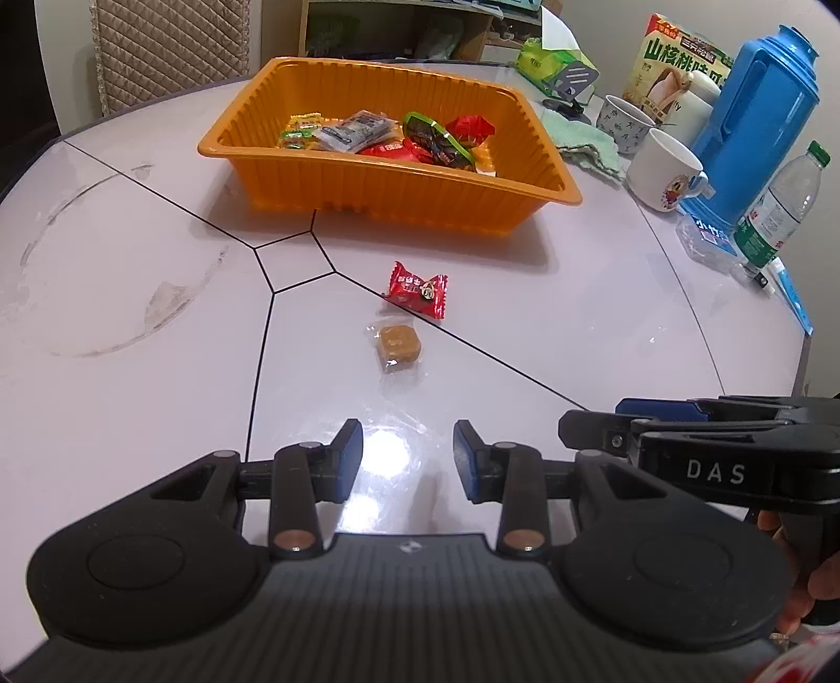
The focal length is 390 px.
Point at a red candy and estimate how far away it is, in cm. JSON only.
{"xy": [418, 295], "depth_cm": 24.2}
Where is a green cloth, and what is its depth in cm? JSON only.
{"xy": [584, 145], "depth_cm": 40.3}
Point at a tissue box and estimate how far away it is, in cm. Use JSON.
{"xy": [561, 74], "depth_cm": 49.6}
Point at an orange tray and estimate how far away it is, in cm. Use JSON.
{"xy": [278, 178], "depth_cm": 25.4}
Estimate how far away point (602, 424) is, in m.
0.16
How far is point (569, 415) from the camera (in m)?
0.18
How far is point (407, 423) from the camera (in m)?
0.21
